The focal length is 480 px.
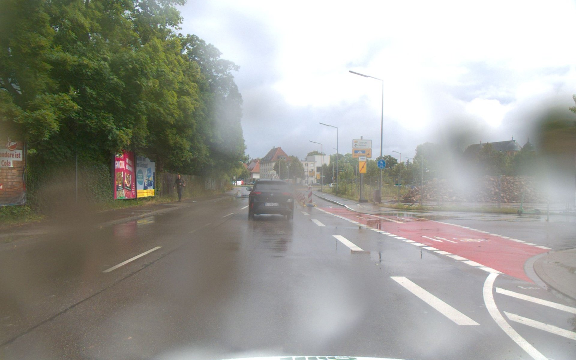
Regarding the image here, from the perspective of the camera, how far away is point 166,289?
6.70 meters

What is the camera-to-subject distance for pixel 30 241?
464 inches

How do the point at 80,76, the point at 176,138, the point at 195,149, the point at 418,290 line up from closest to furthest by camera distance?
the point at 418,290
the point at 80,76
the point at 176,138
the point at 195,149

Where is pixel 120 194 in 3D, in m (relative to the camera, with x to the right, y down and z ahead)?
(-9.10, 0.90, 25.66)

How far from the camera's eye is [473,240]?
43.0 feet

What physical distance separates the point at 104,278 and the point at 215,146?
136 ft

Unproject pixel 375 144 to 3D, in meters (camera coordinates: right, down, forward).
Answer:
(6.85, -2.61, 40.02)

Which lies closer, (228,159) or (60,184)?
(60,184)

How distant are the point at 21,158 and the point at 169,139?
11278 millimetres

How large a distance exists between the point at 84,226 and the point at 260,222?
6.01 meters

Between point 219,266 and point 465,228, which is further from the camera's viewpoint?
point 465,228

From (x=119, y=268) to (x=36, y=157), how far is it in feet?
38.5

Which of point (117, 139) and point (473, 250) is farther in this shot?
point (117, 139)

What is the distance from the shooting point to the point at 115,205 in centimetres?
2339

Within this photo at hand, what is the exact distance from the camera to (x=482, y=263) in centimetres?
923

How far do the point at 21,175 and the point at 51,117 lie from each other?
12.7 ft

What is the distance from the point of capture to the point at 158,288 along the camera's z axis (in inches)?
260

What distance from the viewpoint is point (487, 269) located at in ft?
27.7

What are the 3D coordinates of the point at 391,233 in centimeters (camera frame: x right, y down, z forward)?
(291, 159, 1430)

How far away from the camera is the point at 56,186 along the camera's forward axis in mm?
18243

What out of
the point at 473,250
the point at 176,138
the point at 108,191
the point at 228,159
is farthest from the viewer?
the point at 228,159

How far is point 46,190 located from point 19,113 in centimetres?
524

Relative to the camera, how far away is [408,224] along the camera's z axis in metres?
17.8
